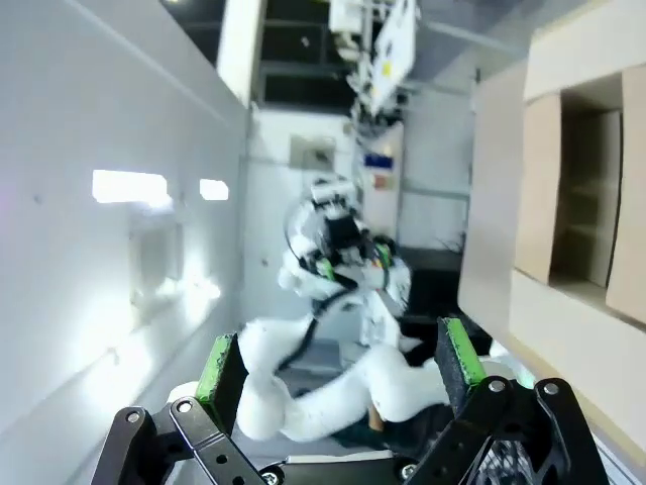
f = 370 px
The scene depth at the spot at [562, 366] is 0.37 m.
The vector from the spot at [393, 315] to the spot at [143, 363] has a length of 1.92 m.
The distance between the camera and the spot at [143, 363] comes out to 2.54 m.
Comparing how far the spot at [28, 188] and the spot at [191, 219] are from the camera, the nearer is the spot at [28, 188].
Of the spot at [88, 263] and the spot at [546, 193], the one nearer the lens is the spot at [546, 193].
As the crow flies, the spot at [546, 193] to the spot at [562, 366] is 0.23 m.
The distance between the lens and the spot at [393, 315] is 2.02 m.
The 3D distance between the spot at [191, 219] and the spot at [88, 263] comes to 1.57 m.
